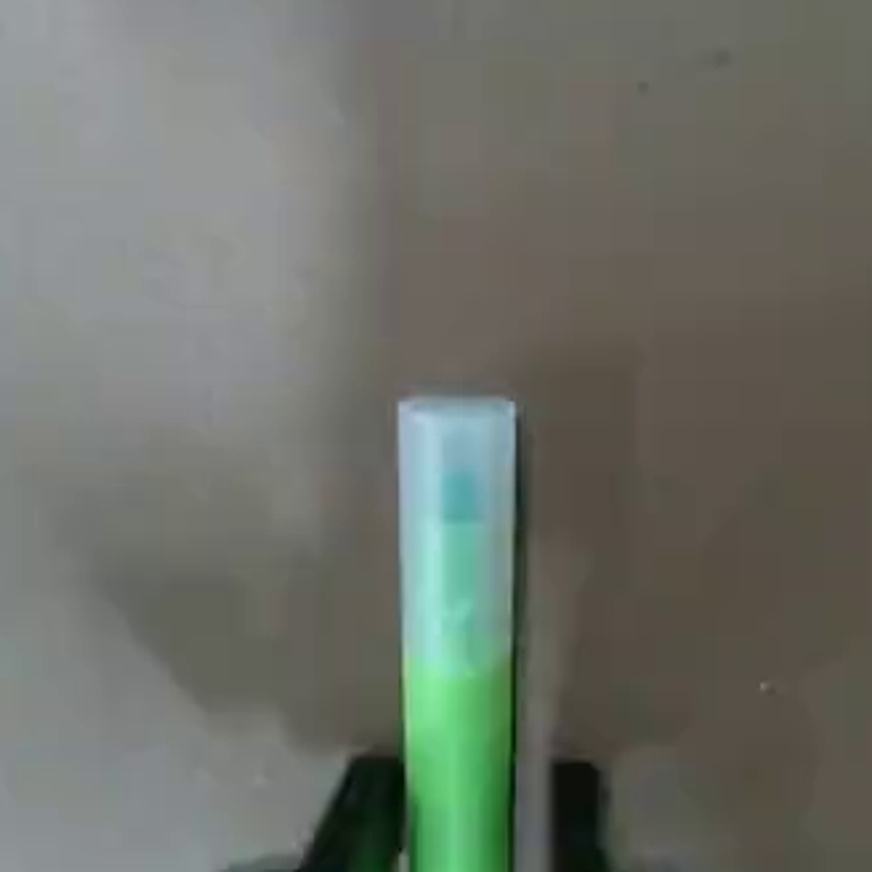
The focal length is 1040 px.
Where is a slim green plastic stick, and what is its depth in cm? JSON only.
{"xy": [461, 865], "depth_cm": 13.8}
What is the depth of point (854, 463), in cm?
14.0
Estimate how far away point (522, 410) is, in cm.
13.6
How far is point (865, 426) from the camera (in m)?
0.14
